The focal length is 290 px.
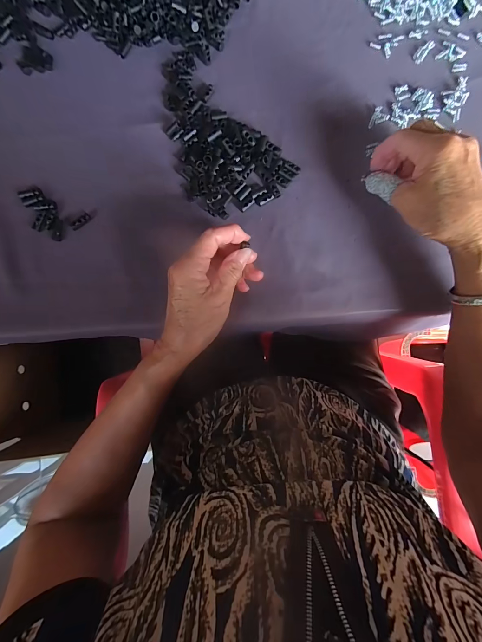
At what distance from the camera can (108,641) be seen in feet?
0.564

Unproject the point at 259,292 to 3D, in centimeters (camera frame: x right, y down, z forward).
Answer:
(2.1, -3.2, 32.9)

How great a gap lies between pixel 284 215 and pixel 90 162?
243 millimetres

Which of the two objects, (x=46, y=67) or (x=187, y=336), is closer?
(x=187, y=336)

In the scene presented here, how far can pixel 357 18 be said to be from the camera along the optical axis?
0.338m

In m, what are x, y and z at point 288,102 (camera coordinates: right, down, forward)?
(0.055, -0.256, 0.340)

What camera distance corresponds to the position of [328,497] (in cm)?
23.4

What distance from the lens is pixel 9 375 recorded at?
67.3 centimetres

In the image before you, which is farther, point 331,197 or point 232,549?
point 331,197

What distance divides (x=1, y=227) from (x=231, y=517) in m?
0.399

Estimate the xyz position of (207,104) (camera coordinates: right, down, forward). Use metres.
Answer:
(-0.039, -0.252, 0.337)

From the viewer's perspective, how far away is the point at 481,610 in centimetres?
16.7

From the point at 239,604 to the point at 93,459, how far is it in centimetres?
18.7

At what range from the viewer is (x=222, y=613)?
164 millimetres

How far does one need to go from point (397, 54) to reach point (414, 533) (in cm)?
48.1

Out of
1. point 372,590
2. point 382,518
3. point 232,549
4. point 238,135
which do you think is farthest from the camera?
point 238,135

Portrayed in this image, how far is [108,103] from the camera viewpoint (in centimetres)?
35.0

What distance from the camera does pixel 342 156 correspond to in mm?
335

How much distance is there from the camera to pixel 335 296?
326 mm

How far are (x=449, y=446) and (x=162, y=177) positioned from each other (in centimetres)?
44.4

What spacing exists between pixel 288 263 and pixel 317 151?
135mm

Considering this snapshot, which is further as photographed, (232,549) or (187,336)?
(187,336)

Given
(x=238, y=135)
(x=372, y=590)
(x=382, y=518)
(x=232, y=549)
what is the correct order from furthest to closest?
(x=238, y=135), (x=382, y=518), (x=232, y=549), (x=372, y=590)
